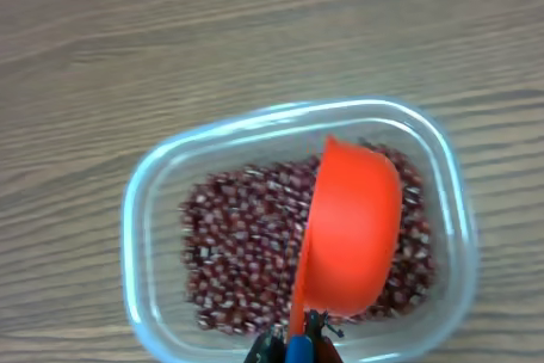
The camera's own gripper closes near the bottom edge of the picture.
> how far left-right is the bowl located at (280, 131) relative to the hand
Report lengths in centimetres.
Left 1.2 centimetres.
> What advance is still needed to bring the fingertips level with the scoop? Report lengths in centimetres.
Approx. 3.2 centimetres.
> Is the gripper more to the left than the scoop is?
Yes.
